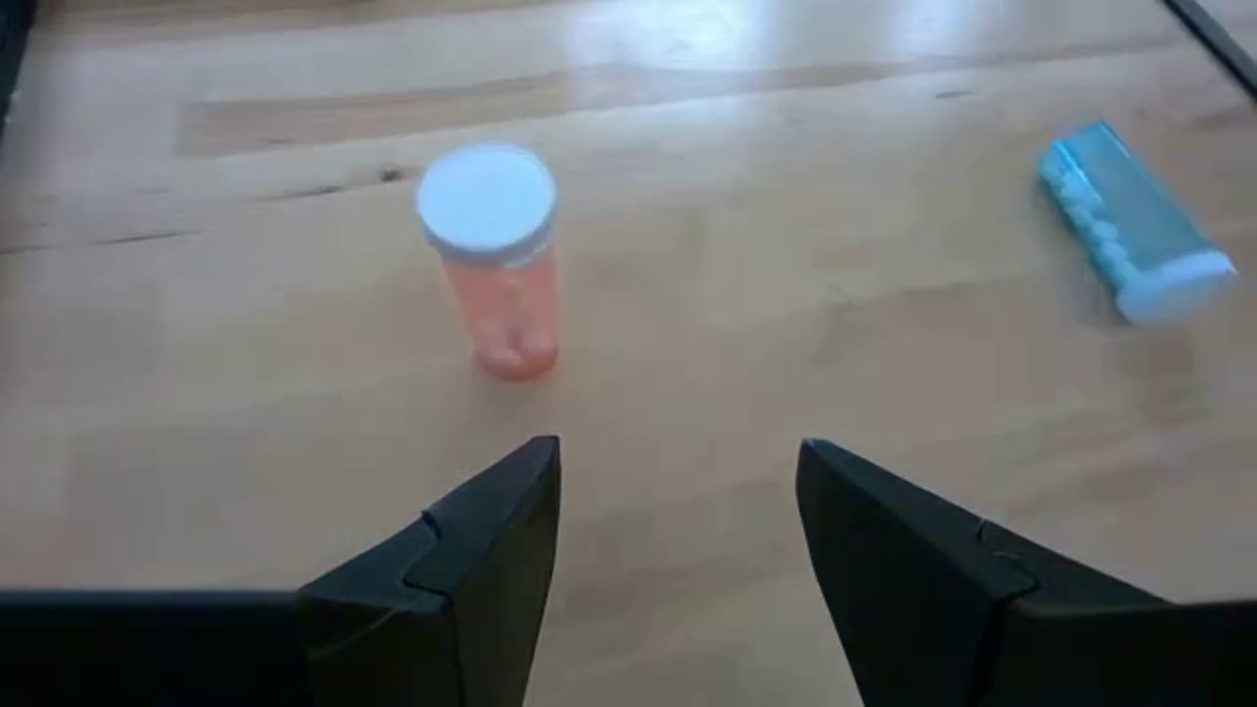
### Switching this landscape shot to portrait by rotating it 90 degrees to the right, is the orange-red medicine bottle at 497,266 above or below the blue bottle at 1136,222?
above

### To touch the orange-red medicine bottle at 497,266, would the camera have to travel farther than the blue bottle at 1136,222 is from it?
no

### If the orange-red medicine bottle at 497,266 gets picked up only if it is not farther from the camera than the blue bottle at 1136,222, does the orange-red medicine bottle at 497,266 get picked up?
yes

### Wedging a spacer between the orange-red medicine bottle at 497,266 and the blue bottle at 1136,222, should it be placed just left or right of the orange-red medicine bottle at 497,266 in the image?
right

